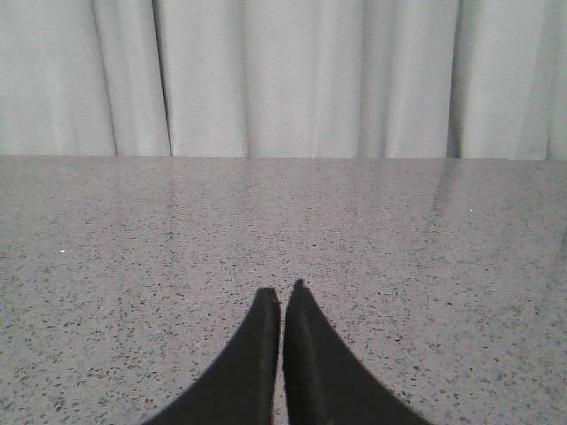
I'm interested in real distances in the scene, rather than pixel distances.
est. distance pixel column 95, row 161 to pixel column 361, row 333	43 centimetres.
proximity winner pixel column 361, row 333 vs pixel column 504, row 137	Pixel column 361, row 333.
pixel column 95, row 161 camera distance	56 centimetres.
pixel column 113, row 102 camera distance	57 centimetres.
viewer distance to pixel column 377, row 96	62 centimetres.
how much farther pixel column 333, row 272 is than pixel column 215, row 369	25 centimetres.
distance from pixel column 215, row 369 to pixel column 333, row 272	26 centimetres.
